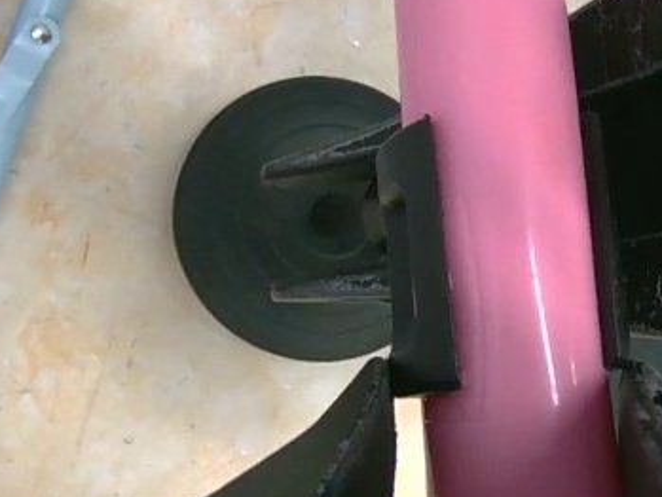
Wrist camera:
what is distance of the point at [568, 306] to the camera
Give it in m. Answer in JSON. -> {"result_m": 0.128}
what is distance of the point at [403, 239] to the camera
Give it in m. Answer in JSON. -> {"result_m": 0.141}
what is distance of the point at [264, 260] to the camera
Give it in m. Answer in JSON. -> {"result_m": 0.323}
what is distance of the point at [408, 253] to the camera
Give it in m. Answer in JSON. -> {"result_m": 0.140}
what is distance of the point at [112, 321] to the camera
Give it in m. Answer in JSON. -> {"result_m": 0.326}
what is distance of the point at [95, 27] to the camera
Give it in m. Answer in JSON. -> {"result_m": 0.331}
